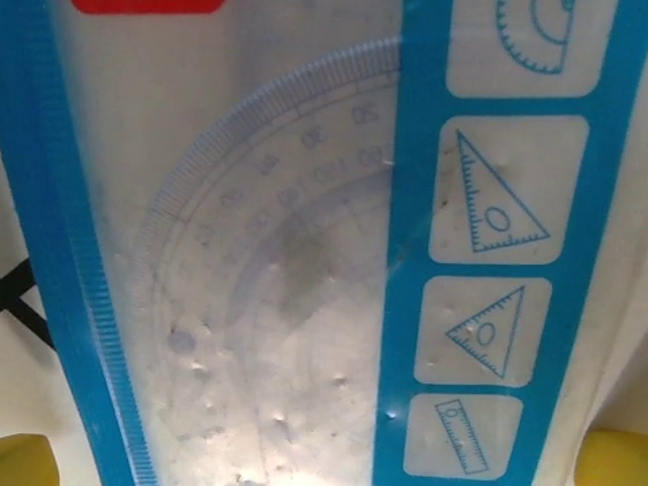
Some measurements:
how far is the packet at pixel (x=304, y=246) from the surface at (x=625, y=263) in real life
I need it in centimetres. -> ~4.3 cm
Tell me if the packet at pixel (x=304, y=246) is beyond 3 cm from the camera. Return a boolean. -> True
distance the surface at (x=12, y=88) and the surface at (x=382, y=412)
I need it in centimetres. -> ~6.7 cm
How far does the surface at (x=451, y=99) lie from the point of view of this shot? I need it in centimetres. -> ~6.2 cm
